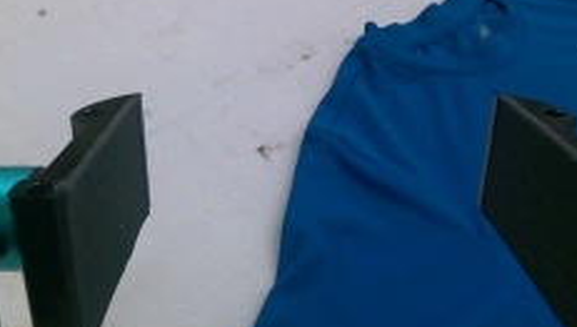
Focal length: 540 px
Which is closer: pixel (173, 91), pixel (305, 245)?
Pixel (305, 245) is nearer.
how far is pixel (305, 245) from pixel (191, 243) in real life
I get 4.5 cm.
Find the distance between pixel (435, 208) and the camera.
Depth: 23.0 cm.
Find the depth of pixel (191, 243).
Approximately 21.4 cm.
